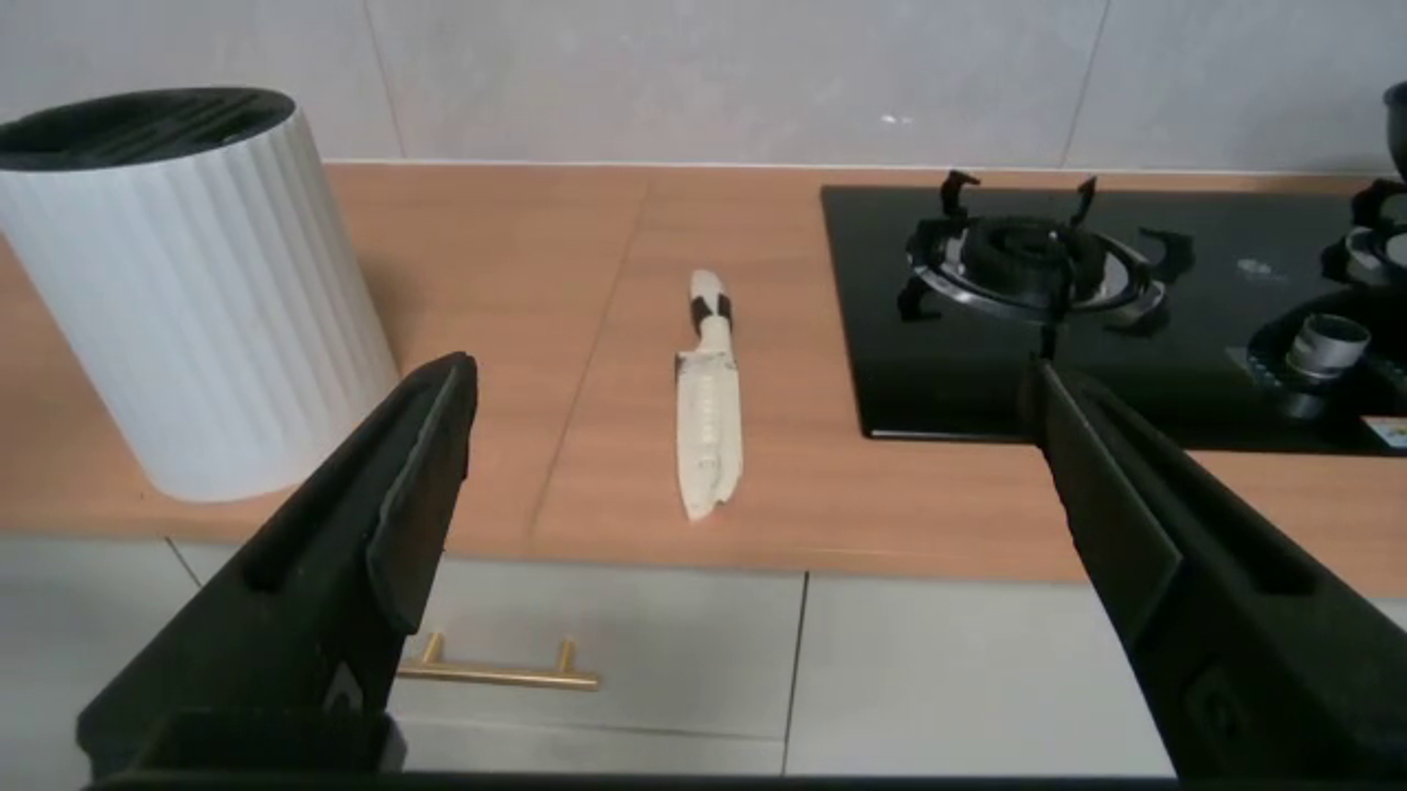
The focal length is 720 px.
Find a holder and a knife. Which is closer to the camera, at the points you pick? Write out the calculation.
Holder: at (187, 297), depth ≈ 35.8 cm
Knife: at (708, 396), depth ≈ 48.5 cm
Depths: 35.8 < 48.5
Closer to the camera: holder
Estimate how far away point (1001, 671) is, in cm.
53.2
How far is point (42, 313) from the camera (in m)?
0.59
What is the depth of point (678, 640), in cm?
51.2
